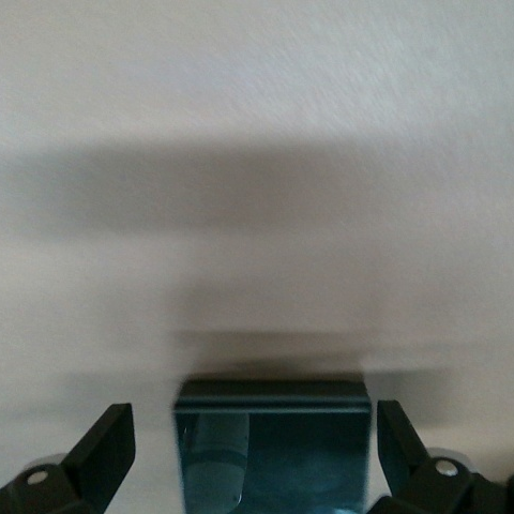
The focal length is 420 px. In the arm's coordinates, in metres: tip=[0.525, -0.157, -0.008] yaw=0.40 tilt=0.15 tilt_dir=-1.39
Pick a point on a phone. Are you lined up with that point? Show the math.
Phone: pixel (272, 443)
Where the gripper would land: (255, 409)
Error right in the picture ≈ 0.007 m
Error up in the picture ≈ -0.004 m
Picture right, in the arm's axes = (cos(yaw), sin(yaw)) = (cos(0.40), sin(0.40)) = (0.921, 0.389)
Picture up, in the arm's axes = (-sin(yaw), cos(yaw)) = (-0.389, 0.921)
Move = error right × picture right + error up × picture up = 0.007 × (0.921, 0.389) + (-0.004) × (-0.389, 0.921) = (0.008, -0.001) m
New position = tip + move = (0.525, -0.157) + (0.008, -0.001) = (0.533, -0.158) m
Length of the move = √(0.008² + (-0.001)²) = 0.008 m
Lined up (within 0.02 m)? 0.008 < 0.02, so yes
